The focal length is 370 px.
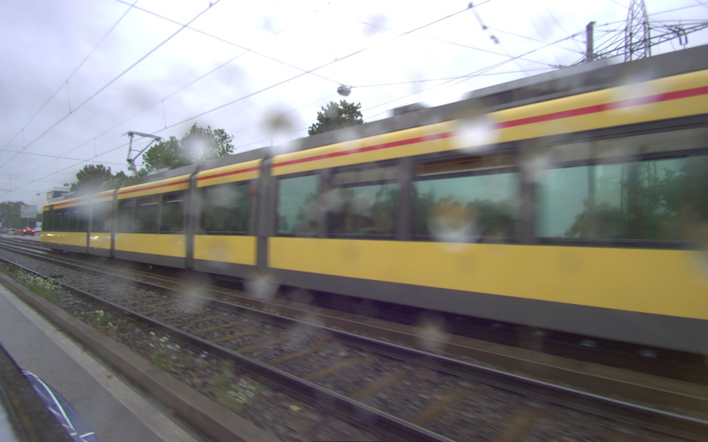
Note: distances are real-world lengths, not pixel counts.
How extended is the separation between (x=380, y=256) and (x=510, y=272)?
2007 mm

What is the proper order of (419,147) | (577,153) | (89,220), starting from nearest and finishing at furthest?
(419,147), (577,153), (89,220)

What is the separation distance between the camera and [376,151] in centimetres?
606

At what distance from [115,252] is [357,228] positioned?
12292 mm

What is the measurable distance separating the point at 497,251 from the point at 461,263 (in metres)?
0.52

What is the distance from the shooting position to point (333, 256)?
21.5 feet

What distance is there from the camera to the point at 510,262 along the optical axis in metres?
4.60

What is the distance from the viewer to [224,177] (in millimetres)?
9376

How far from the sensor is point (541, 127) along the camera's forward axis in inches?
175

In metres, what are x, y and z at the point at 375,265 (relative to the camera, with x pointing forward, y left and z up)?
(5.97, -0.43, -0.72)

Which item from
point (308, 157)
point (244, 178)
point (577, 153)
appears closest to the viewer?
point (577, 153)

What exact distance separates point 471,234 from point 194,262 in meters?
7.76

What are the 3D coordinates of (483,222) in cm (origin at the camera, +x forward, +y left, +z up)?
(486, -178, -4)

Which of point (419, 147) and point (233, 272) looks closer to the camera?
point (419, 147)

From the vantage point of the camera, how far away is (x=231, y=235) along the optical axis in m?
8.86

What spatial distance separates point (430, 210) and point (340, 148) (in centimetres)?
216

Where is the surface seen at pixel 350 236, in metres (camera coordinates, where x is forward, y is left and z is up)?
(6.40, -0.04, -0.29)

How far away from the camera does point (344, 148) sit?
6.56m

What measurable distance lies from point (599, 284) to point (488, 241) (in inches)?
50.6

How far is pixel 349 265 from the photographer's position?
20.8 ft

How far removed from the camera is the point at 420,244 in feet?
17.8

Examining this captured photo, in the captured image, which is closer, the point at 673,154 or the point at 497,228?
the point at 497,228

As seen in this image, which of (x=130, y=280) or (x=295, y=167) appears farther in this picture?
(x=130, y=280)
